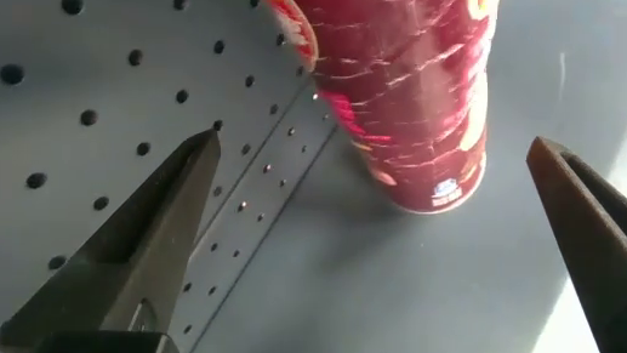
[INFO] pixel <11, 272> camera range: 13.4 centimetres
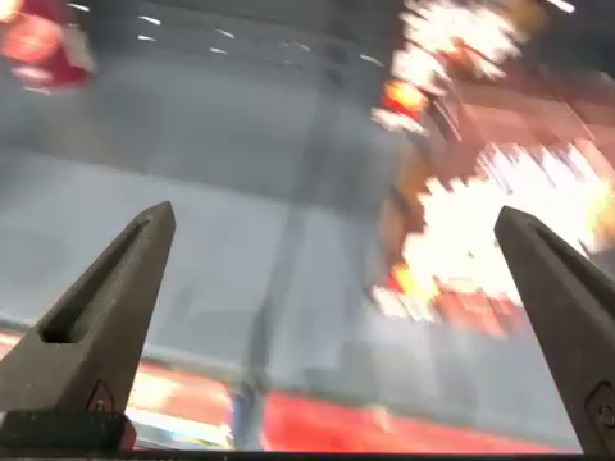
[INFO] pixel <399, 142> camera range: 37.9 centimetres
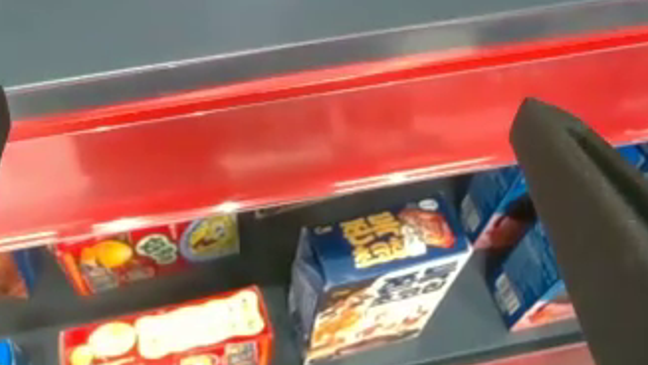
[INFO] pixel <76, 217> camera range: 18.5 centimetres
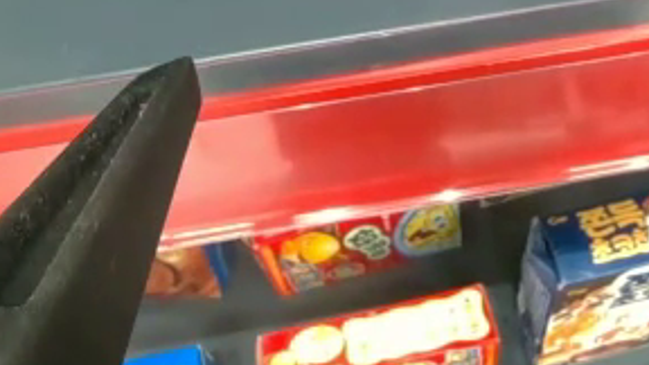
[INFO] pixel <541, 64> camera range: 17.7 centimetres
